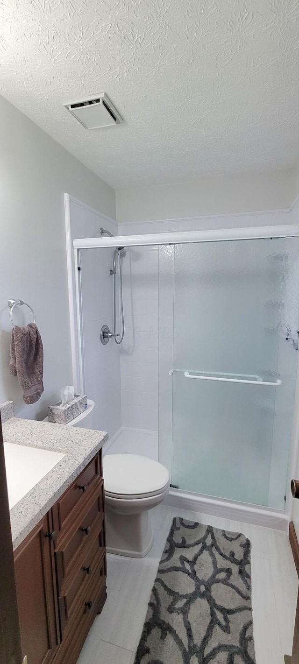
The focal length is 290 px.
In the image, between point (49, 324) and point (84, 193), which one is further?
point (84, 193)

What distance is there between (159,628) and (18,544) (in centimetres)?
99

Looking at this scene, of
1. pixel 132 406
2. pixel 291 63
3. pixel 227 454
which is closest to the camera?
pixel 291 63

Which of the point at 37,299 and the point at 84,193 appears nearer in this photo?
the point at 37,299

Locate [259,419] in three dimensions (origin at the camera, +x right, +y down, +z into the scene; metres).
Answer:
(0.75, 0.60, 1.96)

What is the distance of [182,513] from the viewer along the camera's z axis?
196cm

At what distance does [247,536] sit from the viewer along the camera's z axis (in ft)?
5.80

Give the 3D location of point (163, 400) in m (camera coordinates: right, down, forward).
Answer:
(0.10, 0.50, 2.11)

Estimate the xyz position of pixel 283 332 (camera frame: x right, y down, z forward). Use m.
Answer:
(0.87, 0.00, 1.85)

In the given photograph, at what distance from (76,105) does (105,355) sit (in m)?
1.74

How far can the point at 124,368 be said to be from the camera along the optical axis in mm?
2885

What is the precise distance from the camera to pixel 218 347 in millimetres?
1977

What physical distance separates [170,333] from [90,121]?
1.30 metres

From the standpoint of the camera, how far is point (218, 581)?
147 cm

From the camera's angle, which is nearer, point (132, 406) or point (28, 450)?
point (28, 450)

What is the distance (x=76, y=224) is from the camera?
6.32 feet

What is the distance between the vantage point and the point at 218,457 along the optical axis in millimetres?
2033

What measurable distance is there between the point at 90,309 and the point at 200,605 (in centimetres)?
184

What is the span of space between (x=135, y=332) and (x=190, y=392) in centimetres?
97

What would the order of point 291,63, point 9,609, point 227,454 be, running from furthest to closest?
1. point 227,454
2. point 291,63
3. point 9,609

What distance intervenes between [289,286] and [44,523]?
5.68 ft

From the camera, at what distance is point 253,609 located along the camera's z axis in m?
1.34

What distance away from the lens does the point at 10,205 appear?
53.6 inches
